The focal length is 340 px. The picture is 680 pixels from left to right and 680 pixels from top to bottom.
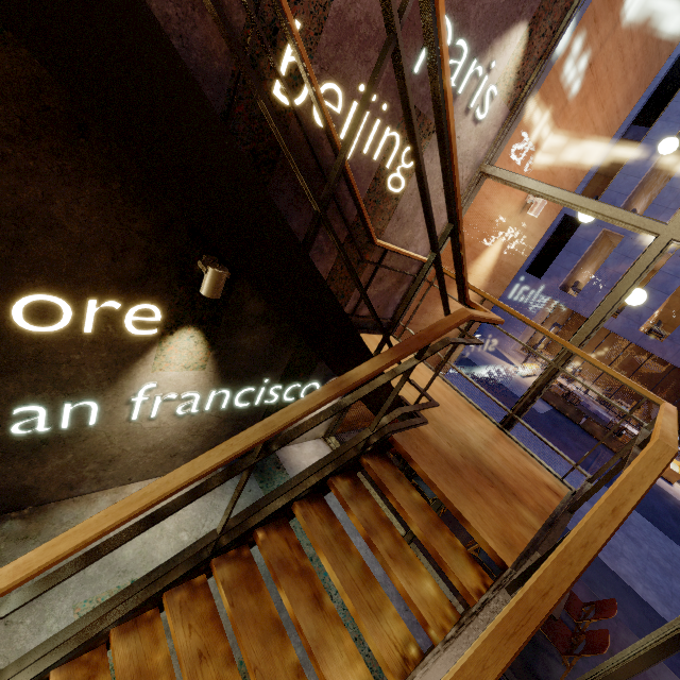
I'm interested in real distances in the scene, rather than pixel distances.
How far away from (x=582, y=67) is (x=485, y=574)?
5.53m

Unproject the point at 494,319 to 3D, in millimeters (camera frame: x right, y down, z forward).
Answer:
(1166, -156, 2564)

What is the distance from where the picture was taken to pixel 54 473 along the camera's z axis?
3.13m

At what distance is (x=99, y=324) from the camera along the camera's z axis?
2586 mm

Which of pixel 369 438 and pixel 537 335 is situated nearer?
pixel 369 438

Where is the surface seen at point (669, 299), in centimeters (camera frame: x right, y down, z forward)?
(1956, -243, 2016)

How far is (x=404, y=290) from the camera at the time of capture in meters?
4.68

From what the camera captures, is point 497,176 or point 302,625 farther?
point 497,176

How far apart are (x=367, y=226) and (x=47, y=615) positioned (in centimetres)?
421

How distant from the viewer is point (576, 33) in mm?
3701

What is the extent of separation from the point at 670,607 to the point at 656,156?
59.5 feet

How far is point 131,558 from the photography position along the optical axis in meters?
3.22

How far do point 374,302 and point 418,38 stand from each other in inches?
102

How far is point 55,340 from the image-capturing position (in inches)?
97.4

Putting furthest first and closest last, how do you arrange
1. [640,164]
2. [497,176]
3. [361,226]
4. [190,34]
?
[640,164], [497,176], [361,226], [190,34]

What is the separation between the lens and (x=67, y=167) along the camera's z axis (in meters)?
1.97

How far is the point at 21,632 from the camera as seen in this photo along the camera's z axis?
254 cm

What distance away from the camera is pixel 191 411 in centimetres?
366

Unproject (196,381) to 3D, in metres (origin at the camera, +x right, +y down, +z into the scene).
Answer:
(-1.47, 0.43, 3.47)

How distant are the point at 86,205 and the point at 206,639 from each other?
2685 mm

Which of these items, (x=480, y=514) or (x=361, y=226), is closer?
(x=480, y=514)

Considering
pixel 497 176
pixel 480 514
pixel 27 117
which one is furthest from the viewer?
pixel 497 176

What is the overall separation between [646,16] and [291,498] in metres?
6.86
